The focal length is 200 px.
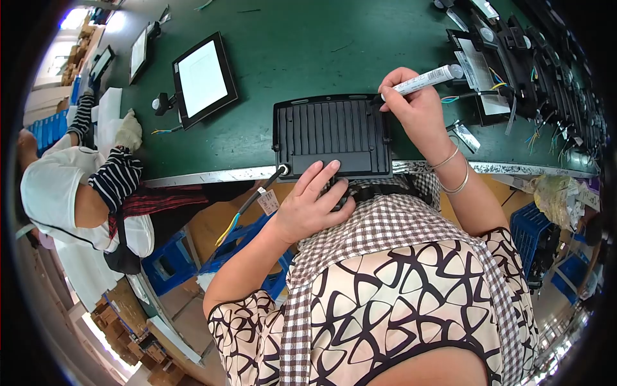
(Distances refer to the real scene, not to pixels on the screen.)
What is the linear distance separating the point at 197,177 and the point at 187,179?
0.036m

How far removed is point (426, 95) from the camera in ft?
0.583

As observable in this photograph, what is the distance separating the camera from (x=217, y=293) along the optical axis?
28.7 centimetres

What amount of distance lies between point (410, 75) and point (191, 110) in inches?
14.70

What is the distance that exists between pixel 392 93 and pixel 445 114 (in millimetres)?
164

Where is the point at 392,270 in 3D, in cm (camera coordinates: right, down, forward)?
(7.1, 7.0, 16.0)

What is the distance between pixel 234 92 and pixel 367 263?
33.6 cm

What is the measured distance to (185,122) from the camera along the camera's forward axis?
1.010 ft

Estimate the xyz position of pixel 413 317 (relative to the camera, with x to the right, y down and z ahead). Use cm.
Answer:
(8.7, 11.1, 13.3)

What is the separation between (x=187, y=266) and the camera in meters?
1.365

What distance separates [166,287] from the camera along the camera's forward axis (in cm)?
111.9

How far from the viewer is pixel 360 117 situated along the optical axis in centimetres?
27.8

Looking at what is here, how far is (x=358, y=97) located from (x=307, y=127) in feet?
0.307

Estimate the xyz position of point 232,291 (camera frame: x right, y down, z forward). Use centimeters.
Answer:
(-14.0, 16.6, 28.3)

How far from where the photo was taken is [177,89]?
294 millimetres

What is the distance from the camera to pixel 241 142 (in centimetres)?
34.2

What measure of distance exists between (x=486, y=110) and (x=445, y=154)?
0.539ft

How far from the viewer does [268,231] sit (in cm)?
31.2
